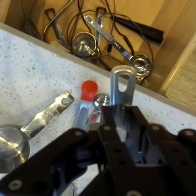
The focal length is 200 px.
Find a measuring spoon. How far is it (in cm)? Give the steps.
Location: (121, 97)
Opposite edges: (110, 103), (131, 103)
Apparent span = 131 - 110 = 21 px
Actual span ≈ 1.9 cm
Distance from the camera = focal length * actual span / apparent span = 200 * 1.9 / 21 = 18.1 cm
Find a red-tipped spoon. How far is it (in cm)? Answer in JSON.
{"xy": [89, 89], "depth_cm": 22.9}
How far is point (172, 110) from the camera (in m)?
0.245
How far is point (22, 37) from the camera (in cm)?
22.4
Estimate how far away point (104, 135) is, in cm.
12.0
